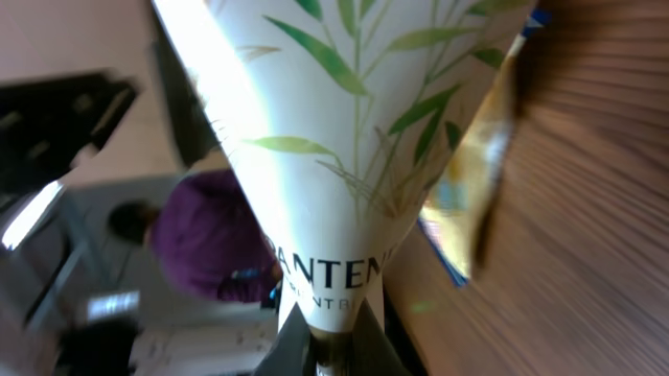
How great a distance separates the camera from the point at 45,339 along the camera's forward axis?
15.04 inches

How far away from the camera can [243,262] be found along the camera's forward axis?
1415 millimetres

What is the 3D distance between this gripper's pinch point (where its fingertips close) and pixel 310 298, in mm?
31

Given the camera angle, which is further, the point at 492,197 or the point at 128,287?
the point at 128,287

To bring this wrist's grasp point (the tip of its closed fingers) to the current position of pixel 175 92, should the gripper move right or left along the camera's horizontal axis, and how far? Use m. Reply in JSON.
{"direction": "left", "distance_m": 0.200}

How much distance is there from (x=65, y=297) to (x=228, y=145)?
446.5 cm

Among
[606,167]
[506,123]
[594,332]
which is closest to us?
[606,167]

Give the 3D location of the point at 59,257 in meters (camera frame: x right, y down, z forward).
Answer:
(-2.699, 0.702, 3.324)

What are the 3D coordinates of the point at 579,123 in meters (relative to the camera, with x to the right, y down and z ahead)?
(0.133, -0.034, 0.181)

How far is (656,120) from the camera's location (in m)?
0.147

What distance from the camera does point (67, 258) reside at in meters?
3.383

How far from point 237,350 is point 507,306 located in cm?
34.3

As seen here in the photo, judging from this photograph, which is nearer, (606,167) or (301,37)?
(301,37)

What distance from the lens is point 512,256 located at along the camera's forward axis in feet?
0.804

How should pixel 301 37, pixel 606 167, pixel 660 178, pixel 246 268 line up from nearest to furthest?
pixel 301 37 < pixel 660 178 < pixel 606 167 < pixel 246 268

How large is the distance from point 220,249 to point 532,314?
4.303ft

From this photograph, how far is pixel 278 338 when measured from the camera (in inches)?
2.64

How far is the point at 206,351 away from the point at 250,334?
0.058 meters

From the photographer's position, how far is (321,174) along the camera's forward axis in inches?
2.29

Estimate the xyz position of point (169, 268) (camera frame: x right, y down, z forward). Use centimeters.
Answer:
(-68.7, 35.0, 143.3)

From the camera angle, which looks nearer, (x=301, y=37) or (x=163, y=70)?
(x=301, y=37)

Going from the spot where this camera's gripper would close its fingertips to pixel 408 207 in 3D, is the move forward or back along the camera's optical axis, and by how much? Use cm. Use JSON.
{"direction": "back", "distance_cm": 2.9}

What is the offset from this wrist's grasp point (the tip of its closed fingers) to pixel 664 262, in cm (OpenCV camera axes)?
(15.0, -0.1, 5.7)

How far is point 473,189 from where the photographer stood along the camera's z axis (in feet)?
0.843

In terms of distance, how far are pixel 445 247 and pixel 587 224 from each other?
12.0cm

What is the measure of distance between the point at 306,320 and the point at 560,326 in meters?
0.214

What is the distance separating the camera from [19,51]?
0.677 m
